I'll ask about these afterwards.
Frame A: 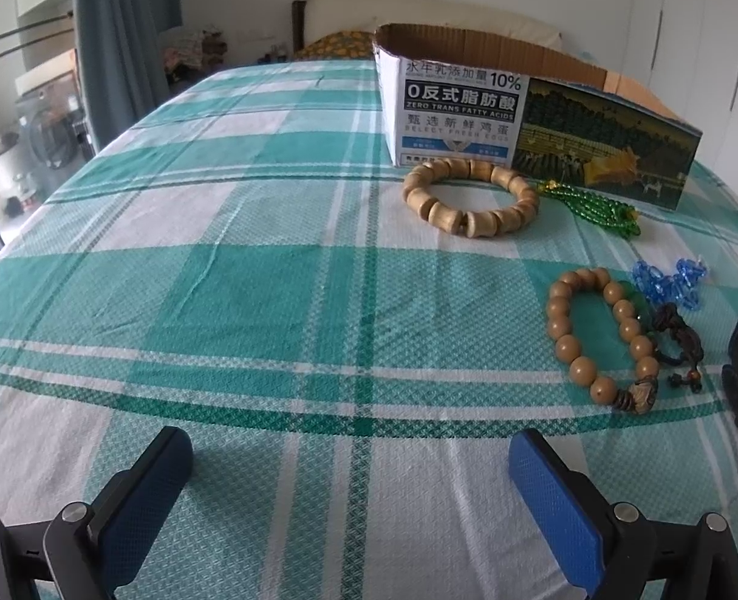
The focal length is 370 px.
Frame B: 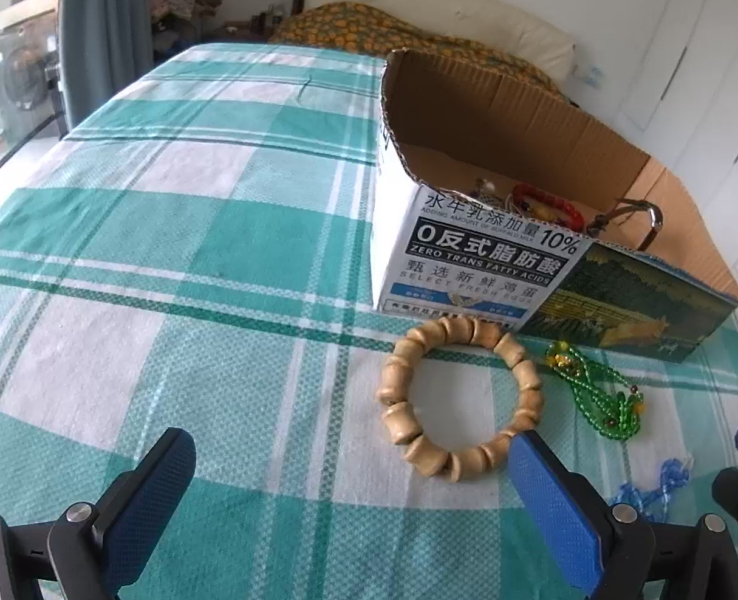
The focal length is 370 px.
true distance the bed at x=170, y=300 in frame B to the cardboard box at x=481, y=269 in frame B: 15cm
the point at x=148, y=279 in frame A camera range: 16cm
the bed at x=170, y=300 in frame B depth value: 17cm
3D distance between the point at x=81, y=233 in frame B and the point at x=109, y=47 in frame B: 158cm
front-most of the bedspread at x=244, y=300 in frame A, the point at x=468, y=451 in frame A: The point at x=468, y=451 in frame A
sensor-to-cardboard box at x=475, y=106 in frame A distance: 22cm
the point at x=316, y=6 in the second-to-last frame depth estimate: 177cm
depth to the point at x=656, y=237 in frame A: 22cm
